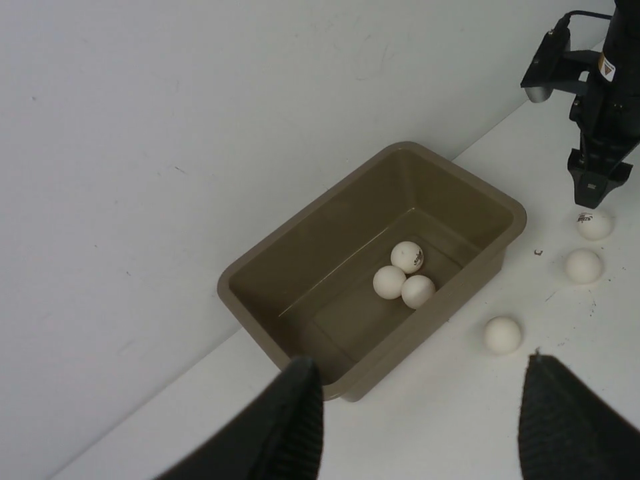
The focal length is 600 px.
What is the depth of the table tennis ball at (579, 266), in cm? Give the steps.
Actual size ≈ 3.9 cm
Opposite edges: (565, 266), (602, 266)
Size in pixels = 602 − 565 = 37 px
Distance from the camera = focal length × actual size ÷ size in pixels = 600 × 3.9 ÷ 37 = 63.2 cm
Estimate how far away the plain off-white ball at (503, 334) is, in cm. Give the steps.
Actual size ≈ 3.8 cm
Opposite edges: (503, 317), (503, 354)
Size in pixels = 354 − 317 = 37 px
Distance from the camera = focal length × actual size ÷ size in pixels = 600 × 3.8 ÷ 37 = 61.6 cm
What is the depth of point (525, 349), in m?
0.642
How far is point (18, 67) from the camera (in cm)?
45.7
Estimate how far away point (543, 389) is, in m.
0.100
